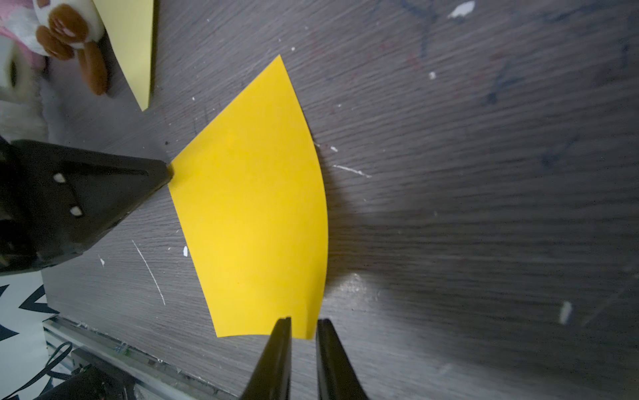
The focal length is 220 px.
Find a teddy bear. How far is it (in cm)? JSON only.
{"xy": [70, 32], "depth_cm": 19.7}
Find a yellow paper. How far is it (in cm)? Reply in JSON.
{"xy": [247, 185], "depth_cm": 15.2}
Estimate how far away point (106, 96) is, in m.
0.239
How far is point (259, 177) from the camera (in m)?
0.146
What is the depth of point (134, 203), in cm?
16.6
